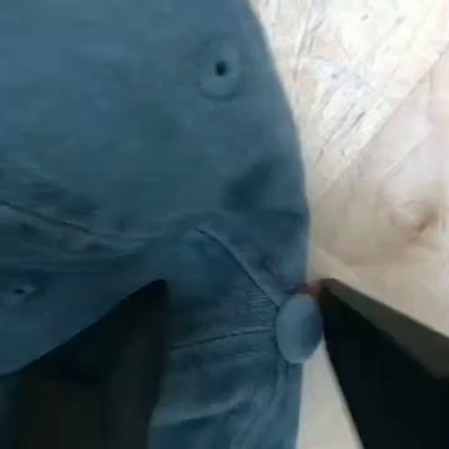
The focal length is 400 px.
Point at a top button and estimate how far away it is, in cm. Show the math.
Position in the image: (301, 331)
Opposite edges: (299, 294), (299, 362)
Size in pixels = 362 - 294 = 68 px
Physical size ≈ 1.9 cm
Distance from the camera = focal length × physical size / size in pixels = 400 × 1.9 / 68 = 11.2 cm
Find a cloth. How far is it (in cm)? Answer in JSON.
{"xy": [51, 162], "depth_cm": 10.2}
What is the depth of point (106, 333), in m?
0.072
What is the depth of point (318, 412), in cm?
11.4
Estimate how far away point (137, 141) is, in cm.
10.2
